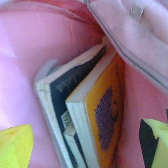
**Question:** Which direction, left or right, aligns the end effector with the navy book near 62,86?
A: left
B: right
**Answer:** A: left

**Question:** gripper pushed 9.4 inches where it points... still short of the navy book near 62,86?
A: Yes
B: No
**Answer:** B: No

